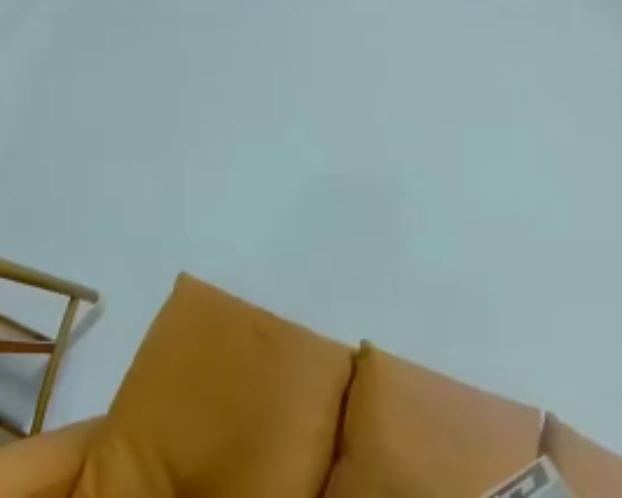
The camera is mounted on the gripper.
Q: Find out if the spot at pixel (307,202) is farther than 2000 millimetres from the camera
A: no
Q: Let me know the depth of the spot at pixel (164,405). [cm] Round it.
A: 46 centimetres
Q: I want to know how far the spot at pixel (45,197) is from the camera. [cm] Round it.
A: 74 centimetres
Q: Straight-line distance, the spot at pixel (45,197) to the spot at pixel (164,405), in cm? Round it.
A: 61 centimetres
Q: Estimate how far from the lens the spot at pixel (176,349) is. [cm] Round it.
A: 52 centimetres
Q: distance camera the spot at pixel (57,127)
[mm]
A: 785 millimetres
